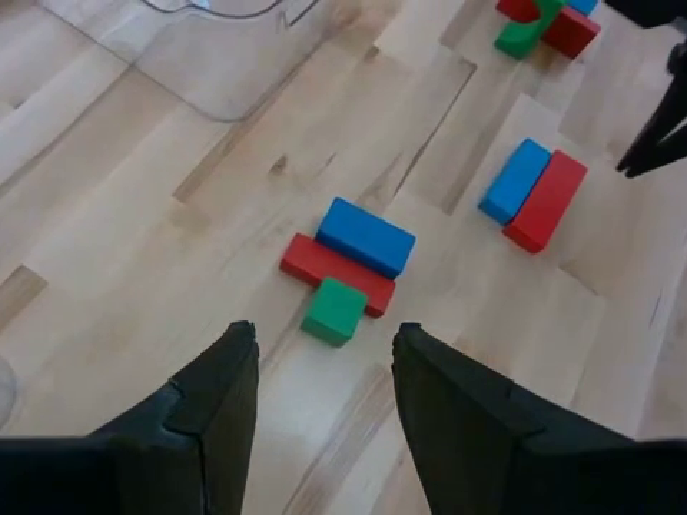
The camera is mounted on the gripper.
Query: Tell me whether the red block located at x=530, y=229 sits left of the fingers. (Y/N)
Result: N
Query: Tell me whether the blue block located at x=355, y=233 sits left of the fingers. (Y/N)
Result: N
Query: Tell me whether the green block located at x=339, y=301 sits left of the fingers. (Y/N)
Result: N
